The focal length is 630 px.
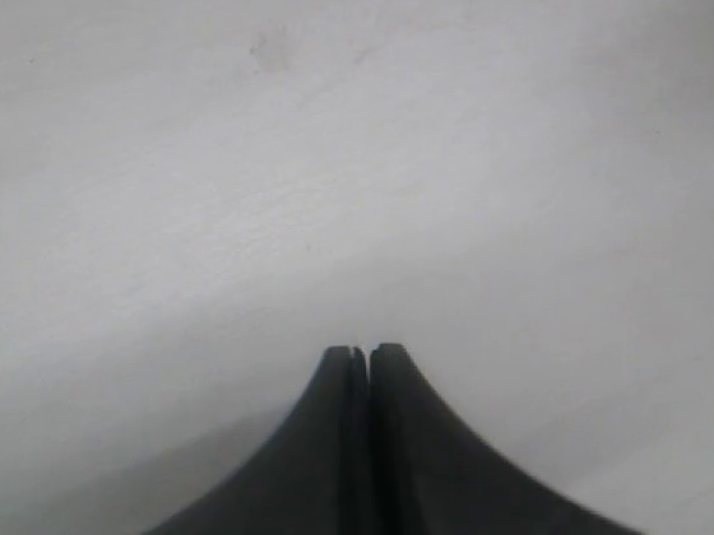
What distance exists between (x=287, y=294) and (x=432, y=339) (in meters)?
0.060

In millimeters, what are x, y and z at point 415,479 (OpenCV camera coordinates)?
(7, 24, 71)

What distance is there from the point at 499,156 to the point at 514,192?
0.016 m

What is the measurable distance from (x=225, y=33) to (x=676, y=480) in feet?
0.838

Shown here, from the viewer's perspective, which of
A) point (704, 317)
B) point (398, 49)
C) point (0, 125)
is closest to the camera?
point (0, 125)

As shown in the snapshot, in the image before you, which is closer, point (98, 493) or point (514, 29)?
point (98, 493)

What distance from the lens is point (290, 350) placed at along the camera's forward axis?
237 millimetres

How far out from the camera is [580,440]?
257mm

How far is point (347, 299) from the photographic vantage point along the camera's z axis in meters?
0.242

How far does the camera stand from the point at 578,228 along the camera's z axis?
26.1 centimetres

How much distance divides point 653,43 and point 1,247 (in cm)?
27.1

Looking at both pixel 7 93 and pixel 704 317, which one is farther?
pixel 704 317

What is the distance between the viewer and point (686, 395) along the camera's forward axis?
267 mm

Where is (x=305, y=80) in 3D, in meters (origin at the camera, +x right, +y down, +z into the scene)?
(-0.020, -0.072, 0.242)

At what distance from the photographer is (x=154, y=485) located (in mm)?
226

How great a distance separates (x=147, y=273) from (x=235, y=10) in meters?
0.104

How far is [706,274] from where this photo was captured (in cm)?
27.1

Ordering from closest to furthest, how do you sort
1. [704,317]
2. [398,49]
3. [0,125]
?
[0,125], [398,49], [704,317]

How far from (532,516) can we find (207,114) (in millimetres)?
205

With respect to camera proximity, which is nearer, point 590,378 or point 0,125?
point 0,125

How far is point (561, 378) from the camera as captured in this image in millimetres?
256

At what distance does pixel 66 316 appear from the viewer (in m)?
0.223

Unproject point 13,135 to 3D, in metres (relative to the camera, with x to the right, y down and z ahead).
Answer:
(-0.120, -0.046, 0.222)
